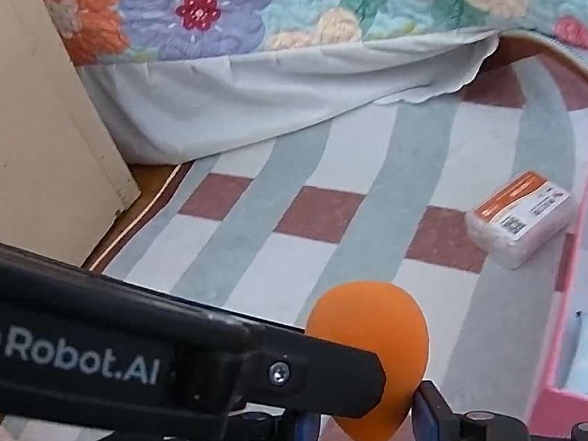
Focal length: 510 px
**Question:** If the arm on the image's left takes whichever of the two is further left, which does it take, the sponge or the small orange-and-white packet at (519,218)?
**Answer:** The sponge.

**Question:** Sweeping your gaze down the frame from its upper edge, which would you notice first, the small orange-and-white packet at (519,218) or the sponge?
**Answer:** The small orange-and-white packet.

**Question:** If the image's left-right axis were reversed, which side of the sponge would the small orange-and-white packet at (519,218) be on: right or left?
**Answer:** Left.

